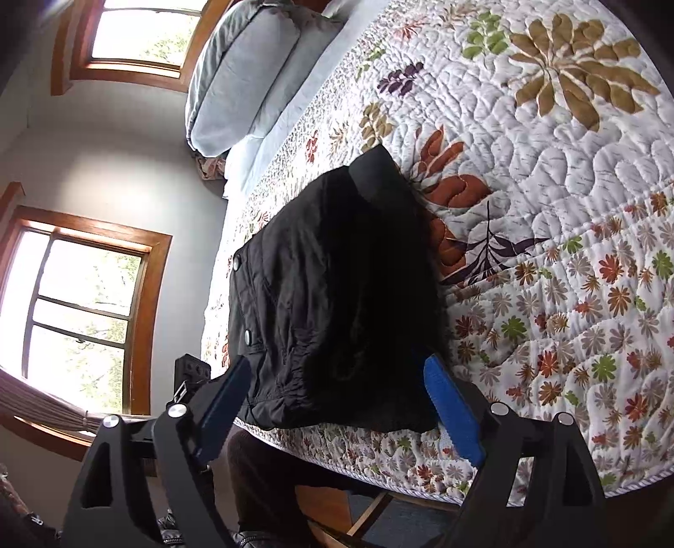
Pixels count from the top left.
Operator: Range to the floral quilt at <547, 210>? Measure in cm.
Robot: 10.8 cm
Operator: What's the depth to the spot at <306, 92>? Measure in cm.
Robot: 66.8 cm
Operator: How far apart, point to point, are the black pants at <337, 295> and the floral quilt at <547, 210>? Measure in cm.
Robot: 14.2 cm
